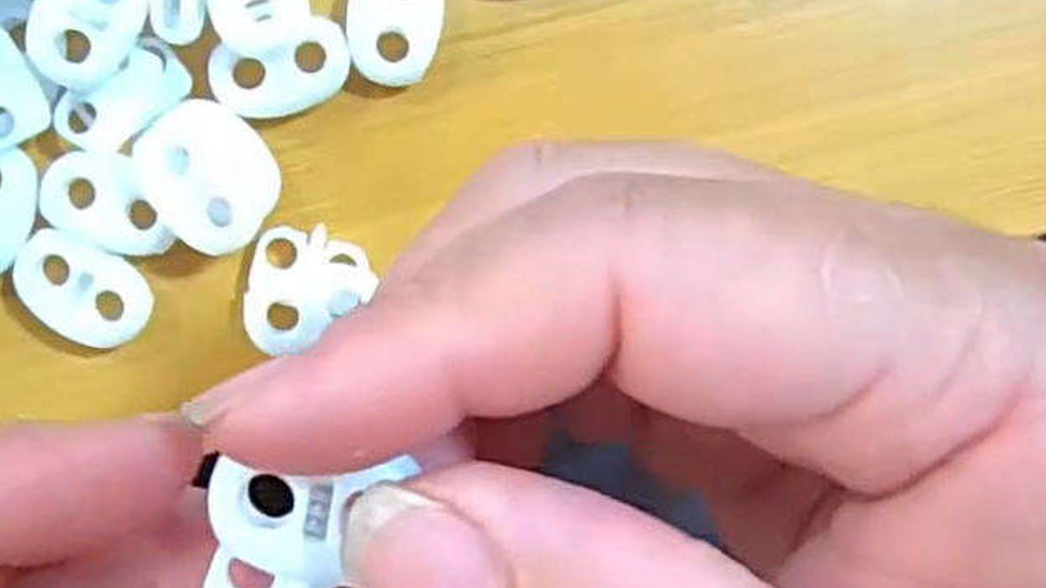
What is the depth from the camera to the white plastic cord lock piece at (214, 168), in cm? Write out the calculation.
Edges: (159, 118), (254, 237)
Real size parallel to the image plane ≈ 2.4 cm
Size in the image = √((254 − 159)² + (237 − 118)²) = 152 px
Focal length ≈ 1060 px
Depth = focal length × real size / size in the image = 1060 × 2.4 / 152 = 16.7 cm
